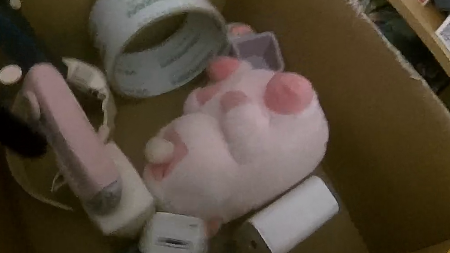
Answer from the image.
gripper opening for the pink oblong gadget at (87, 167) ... 2.0 cm.
